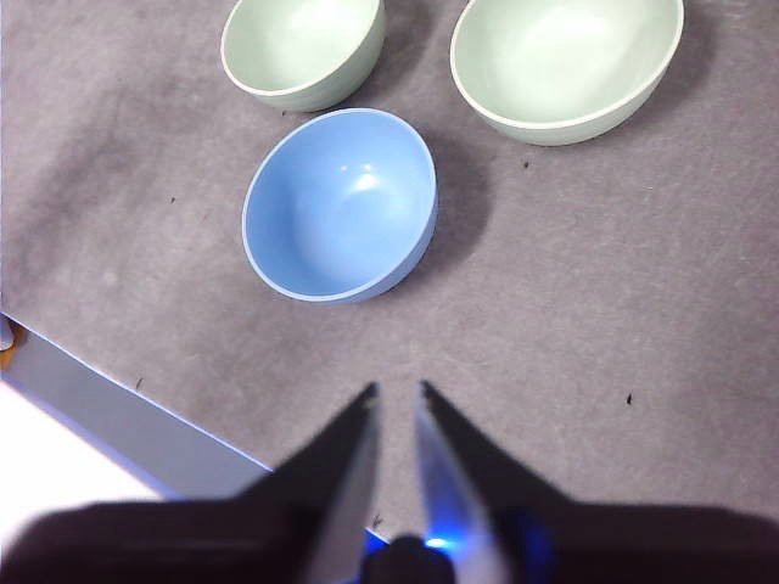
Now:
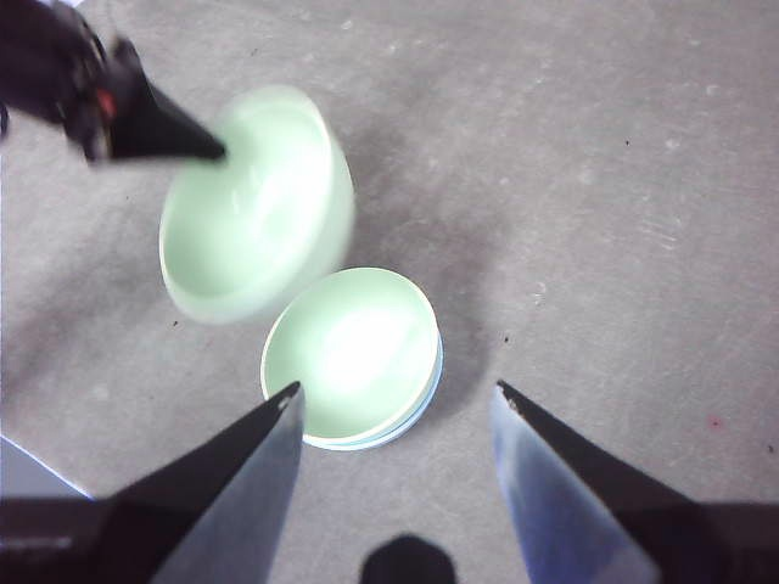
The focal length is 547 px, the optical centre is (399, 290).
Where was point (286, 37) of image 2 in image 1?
out of view
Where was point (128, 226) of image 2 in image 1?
[122, 109]
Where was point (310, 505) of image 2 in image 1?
[315, 367]
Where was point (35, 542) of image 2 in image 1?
on the gripper
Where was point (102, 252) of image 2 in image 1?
[101, 139]
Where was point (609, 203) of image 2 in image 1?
out of view
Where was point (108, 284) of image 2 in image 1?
[109, 170]
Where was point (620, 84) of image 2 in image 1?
out of view
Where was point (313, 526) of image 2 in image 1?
[318, 387]
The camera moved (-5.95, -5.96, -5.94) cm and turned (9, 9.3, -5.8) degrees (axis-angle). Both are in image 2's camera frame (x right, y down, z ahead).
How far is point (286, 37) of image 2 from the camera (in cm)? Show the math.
Same point in image 1: out of view, so can't triangulate
Estimated depth ≈ 69.1 cm
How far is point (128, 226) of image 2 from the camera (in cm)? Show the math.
Same point in image 1: (122, 109)
Lens distortion: small
Without the rotation = (122, 109) rotated by (-9, -9.3, 5.8) degrees = (33, 155)
Parallax in x = 33 - 128 = -95 px
Pixels from centre = 33 - 399 = -366 px
Depth = (focal length × move right - pixels from centre × move ahead) / parallax = (547 × (-5.95) - (-366) × (-5.94)) / (-95) = (-3254.65 - 2174.04) / (-95) = -5428.69 / (-95) = 57.1 cm
